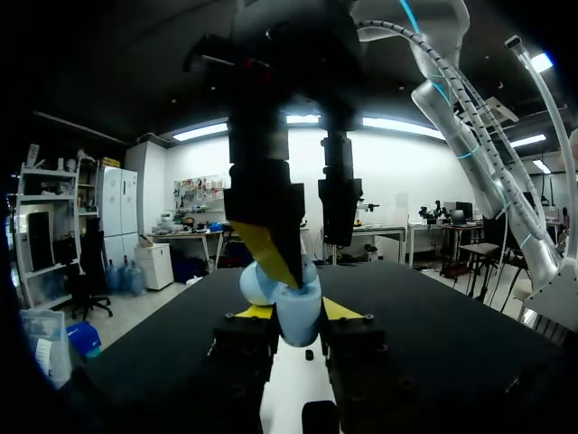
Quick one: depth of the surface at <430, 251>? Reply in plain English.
It's about 3.14 m away.
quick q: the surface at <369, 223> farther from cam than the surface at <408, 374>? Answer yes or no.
yes
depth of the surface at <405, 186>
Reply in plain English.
3.07 m from the camera.
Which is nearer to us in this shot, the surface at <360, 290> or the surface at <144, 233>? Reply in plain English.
Going with the surface at <360, 290>.
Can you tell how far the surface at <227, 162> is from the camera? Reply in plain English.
Somewhere near 3.04 m.
